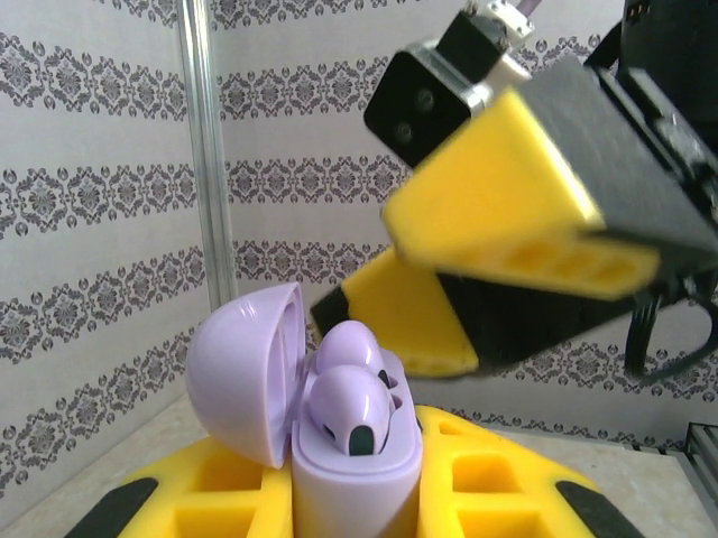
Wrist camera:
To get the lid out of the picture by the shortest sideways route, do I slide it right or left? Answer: left
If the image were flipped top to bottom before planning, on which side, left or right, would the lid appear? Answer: left
